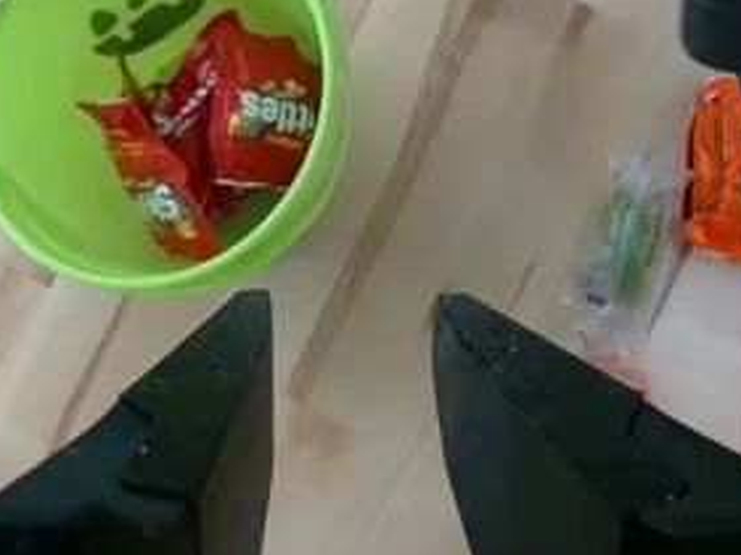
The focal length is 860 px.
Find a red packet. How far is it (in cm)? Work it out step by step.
Position in the image: (265, 96)
Opposite edges: (260, 185), (269, 37)
Size in the image = √((269 - 260)² + (185 - 37)²) = 148 px
Real size ≈ 6.4 cm
Distance from the camera = focal length × real size / size in the image = 860 × 6.4 / 148 = 37.2 cm
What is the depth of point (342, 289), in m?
0.399
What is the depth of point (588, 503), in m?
0.064
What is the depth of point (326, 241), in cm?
40.4
